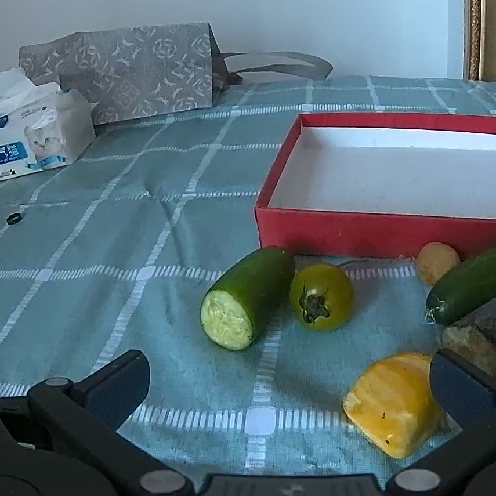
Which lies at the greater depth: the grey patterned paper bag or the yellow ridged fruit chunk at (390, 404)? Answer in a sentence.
The farther one is the grey patterned paper bag.
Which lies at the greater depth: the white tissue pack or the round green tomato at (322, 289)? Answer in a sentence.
The farther one is the white tissue pack.
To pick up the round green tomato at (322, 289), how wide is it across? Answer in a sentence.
I'd put it at 3.2 centimetres.
